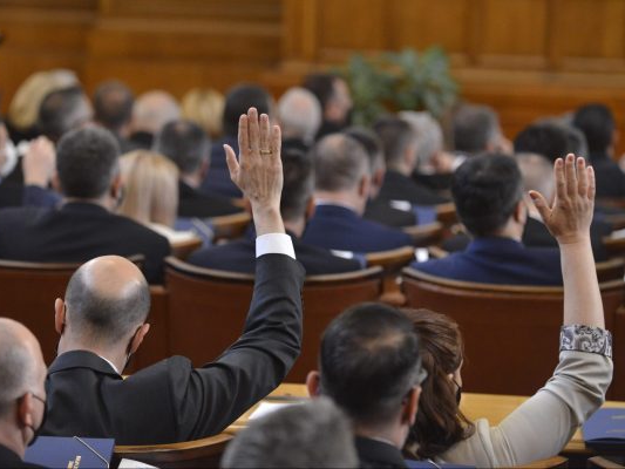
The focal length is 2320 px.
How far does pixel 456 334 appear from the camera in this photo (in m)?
5.06

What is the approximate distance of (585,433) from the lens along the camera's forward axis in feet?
18.2

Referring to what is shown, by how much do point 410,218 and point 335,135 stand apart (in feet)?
3.38

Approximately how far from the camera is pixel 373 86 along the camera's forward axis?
1970 centimetres

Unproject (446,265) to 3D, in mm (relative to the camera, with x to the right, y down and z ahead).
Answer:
(466, 108, 8097)

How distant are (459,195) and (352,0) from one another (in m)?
12.7

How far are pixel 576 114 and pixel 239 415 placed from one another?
884 centimetres

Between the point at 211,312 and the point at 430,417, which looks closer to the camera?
the point at 430,417

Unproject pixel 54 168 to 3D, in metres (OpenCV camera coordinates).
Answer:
(-1.13, -0.29, 10.15)

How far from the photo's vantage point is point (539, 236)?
30.6ft

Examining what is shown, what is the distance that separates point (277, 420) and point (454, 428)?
1.49 meters

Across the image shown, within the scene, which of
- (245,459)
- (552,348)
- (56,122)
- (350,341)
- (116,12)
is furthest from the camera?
(116,12)

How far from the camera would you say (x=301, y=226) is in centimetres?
871

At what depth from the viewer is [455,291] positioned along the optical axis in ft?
25.1

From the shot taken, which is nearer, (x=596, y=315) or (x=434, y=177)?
(x=596, y=315)

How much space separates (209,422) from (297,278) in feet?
1.50

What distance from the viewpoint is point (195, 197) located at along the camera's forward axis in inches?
440

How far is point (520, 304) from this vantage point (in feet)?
24.9

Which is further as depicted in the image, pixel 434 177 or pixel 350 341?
pixel 434 177

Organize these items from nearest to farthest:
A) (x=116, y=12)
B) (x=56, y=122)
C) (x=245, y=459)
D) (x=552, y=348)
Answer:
(x=245, y=459) → (x=552, y=348) → (x=56, y=122) → (x=116, y=12)

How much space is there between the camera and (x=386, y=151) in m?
12.8

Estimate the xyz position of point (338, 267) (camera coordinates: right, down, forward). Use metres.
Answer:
(0.09, 0.12, 8.15)

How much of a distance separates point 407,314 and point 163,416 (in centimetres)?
61
